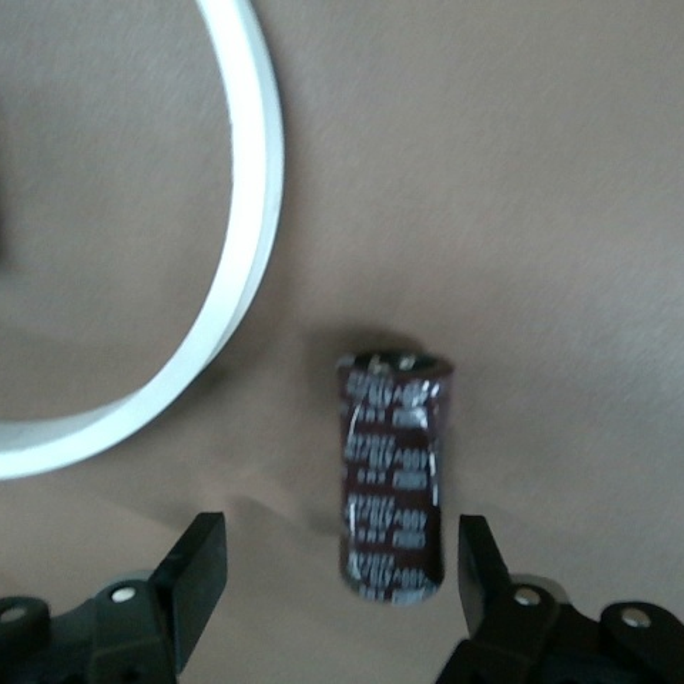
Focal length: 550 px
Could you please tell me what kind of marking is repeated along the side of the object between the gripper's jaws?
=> Pale printed lettering
Please report the up or down distance, in the wrist camera image, between the gripper's pointing line and the dark cylindrical electrolytic capacitor at 396,473.
=> up: 33mm
If I wanted my jaws lined up with the dark cylindrical electrolytic capacitor at 396,473, how far would I slide sideways?
=> right: 16mm
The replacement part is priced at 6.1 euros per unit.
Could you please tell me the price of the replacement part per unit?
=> The replacement part costs 6.1 euros per unit.
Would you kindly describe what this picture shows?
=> A dark cylindrical capacitor lies on a plain beige-brown surface between two black gripper fingers, with part of a white ring at the upper left.
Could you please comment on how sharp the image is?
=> The image is somewhat blurry, so fine details are hard to make out.
